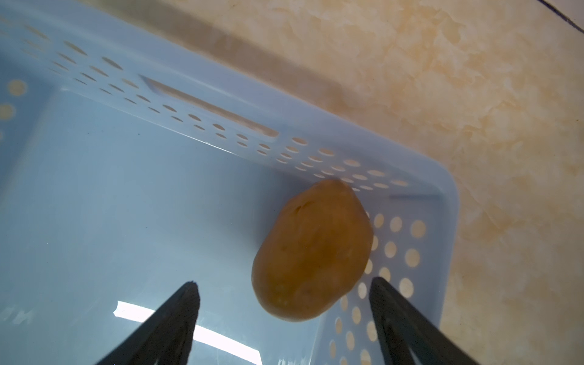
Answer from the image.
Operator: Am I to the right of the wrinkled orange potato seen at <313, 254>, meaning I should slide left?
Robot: No
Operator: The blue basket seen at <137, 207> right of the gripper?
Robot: No
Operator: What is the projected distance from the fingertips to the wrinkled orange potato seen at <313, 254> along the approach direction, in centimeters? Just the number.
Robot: 2.1
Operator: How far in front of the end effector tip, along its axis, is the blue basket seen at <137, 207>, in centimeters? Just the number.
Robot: 5.5
